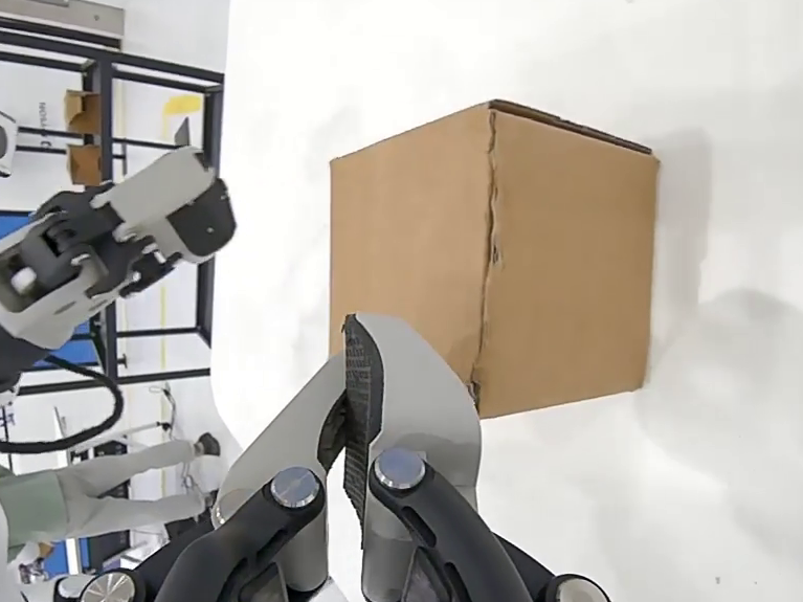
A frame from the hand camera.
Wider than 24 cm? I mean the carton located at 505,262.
no
